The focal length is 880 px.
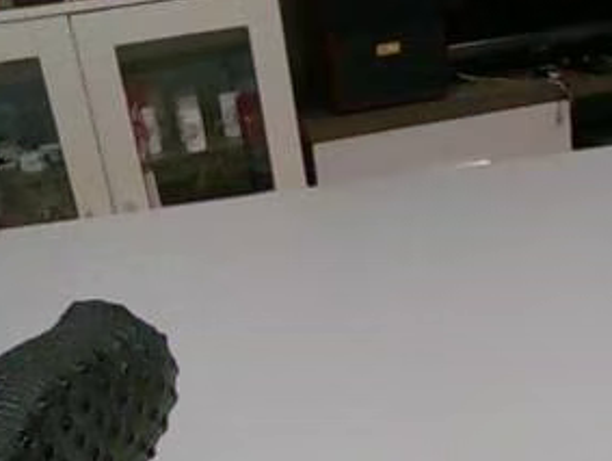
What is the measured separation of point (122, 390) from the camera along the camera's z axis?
8.8 centimetres

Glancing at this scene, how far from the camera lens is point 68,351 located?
0.085 metres

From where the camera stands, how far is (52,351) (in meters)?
0.087

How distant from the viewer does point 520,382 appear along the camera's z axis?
0.365 m

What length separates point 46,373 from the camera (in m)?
0.079

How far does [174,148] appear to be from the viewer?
1.512 m

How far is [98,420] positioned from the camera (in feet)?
0.269

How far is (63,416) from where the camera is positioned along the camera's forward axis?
0.075 metres

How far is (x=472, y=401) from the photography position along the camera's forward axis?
35.6cm
